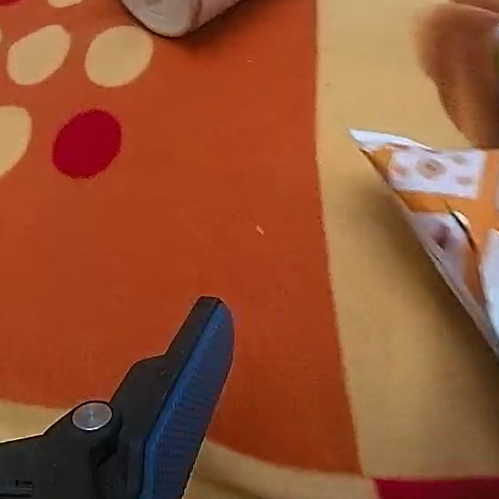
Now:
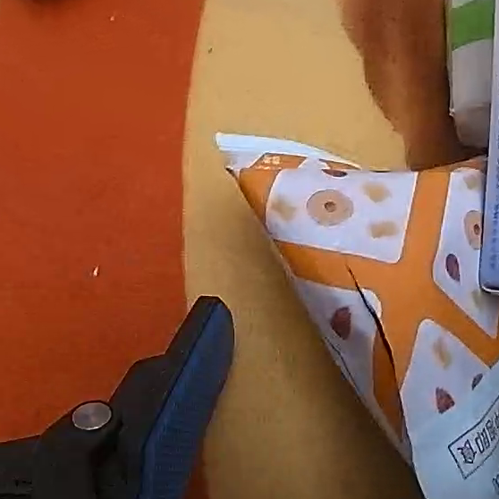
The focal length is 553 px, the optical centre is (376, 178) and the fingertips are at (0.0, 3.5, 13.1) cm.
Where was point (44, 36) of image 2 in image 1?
[197, 72]
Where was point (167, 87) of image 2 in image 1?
[298, 111]
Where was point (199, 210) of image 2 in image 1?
[331, 193]
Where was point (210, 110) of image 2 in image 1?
[332, 127]
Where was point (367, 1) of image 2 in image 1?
[436, 47]
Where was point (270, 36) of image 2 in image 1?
[369, 74]
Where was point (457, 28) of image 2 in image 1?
out of view
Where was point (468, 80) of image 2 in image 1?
out of view
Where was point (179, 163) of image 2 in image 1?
[314, 164]
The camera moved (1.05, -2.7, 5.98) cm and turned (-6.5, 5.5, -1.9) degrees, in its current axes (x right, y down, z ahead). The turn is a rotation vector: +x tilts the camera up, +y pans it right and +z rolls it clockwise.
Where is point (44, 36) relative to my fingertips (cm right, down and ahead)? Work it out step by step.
Match in image 1: (197, 72)
Lens distortion: too large to triangulate
Depth: about 14.6 cm
Right of the camera: about -10.4 cm
Down from the camera: about -4.4 cm
Offset = (right, down, depth) - fingertips = (-10.4, -4.4, 14.6) - (0.0, 3.5, 13.1) = (-10.4, -7.9, 1.5) cm
If I closed now, would that point be between the fingertips? no
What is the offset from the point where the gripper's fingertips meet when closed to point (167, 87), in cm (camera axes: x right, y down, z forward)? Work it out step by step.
Match in image 1: (298, 111)
Lens distortion: too large to triangulate
Depth: about 15.1 cm
Right of the camera: about -6.1 cm
Down from the camera: about -2.6 cm
Offset = (right, down, depth) - fingertips = (-6.1, -2.6, 15.1) - (0.0, 3.5, 13.1) = (-6.1, -6.1, 2.0) cm
If I closed now, would that point be between the fingertips? no
